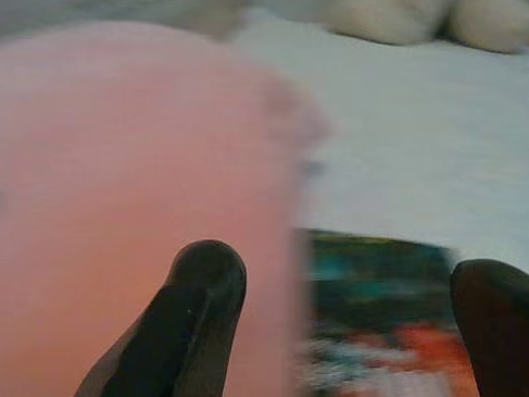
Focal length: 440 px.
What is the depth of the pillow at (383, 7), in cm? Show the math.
True size ~ 25.6 cm
Opposite edges: (332, 7), (449, 7)
Size in pixels = 449 - 332 = 117 px
Depth = focal length * true size / size in pixels = 440 * 25.6 / 117 = 96.3 cm
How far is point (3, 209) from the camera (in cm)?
15.0
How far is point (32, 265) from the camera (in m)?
0.139
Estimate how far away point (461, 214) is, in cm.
42.3
